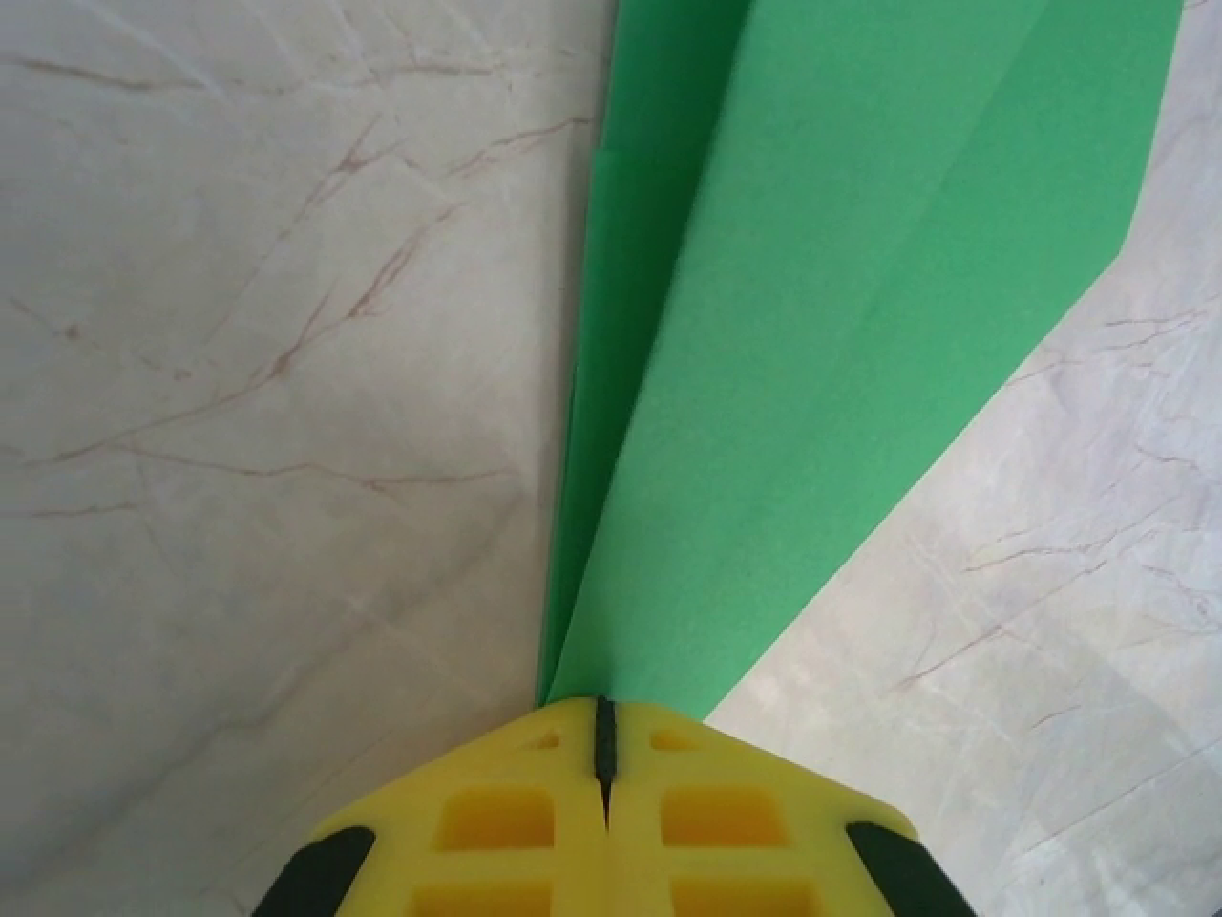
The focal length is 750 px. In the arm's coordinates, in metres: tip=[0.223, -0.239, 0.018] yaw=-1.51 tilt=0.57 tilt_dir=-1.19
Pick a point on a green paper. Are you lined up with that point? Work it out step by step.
Green paper: pixel (923, 172)
Where the gripper would land: (592, 730)
Gap right in the picture ≈ 0.050 m
Gap up in the picture ≈ 0.068 m
Picture right, in the arm's axes = (cos(yaw), sin(yaw)) = (cos(-1.51), sin(-1.51)) = (0.061, -0.998)
Picture up, in the arm's axes = (-sin(yaw), cos(yaw)) = (0.998, 0.061)
Move = gap right × picture right + gap up × picture up = 0.050 × (0.061, -0.998) + 0.068 × (0.998, 0.061) = (0.071, -0.046) m
Goal = tip + move = (0.223, -0.239) + (0.071, -0.046) = (0.294, -0.285) m
Distance to move = √(0.071² + (-0.046)²) = 0.085 m
Lined up (within 0.02 m)? 0.085 ≥ 0.02, so no
